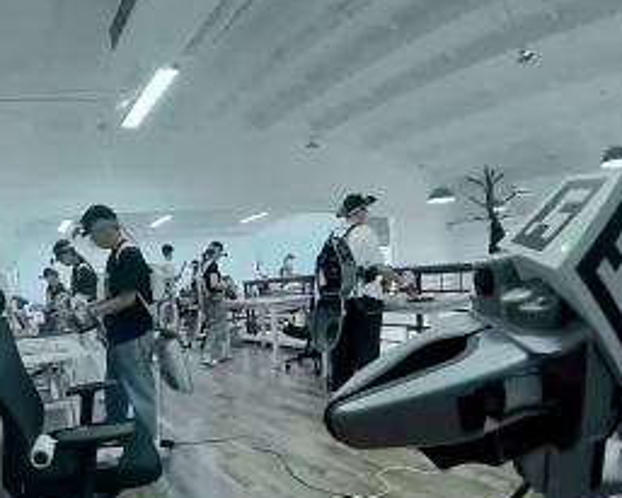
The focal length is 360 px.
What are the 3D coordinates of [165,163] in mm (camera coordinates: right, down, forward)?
(-1628, -1080, 4168)

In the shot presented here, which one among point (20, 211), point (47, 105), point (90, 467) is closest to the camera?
point (90, 467)

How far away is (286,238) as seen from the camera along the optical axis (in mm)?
5430

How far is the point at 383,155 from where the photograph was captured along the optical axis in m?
6.238

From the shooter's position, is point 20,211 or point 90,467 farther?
point 20,211

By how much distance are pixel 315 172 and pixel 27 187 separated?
3810 mm

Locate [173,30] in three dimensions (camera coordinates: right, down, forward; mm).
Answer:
(-816, -1583, 2377)

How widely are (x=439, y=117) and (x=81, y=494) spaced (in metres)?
5.981

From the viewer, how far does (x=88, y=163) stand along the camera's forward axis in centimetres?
356.7

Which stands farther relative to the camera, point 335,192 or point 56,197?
point 335,192

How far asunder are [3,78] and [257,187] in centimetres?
325.4

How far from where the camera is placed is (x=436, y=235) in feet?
21.616

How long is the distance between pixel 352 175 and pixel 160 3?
4.083m

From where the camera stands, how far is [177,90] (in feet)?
12.057

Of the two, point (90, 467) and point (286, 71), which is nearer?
point (90, 467)

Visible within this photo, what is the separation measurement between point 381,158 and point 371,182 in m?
0.436

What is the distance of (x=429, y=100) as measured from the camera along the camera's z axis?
5.108 metres

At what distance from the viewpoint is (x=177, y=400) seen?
2956 mm

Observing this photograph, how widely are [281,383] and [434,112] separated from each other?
4.196m

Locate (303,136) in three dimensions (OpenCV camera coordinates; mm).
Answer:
(-51, -1559, 5372)

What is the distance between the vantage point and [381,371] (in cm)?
21.8

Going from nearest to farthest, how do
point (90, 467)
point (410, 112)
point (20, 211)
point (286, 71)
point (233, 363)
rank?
1. point (90, 467)
2. point (20, 211)
3. point (286, 71)
4. point (233, 363)
5. point (410, 112)

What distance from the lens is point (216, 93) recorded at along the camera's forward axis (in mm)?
3939
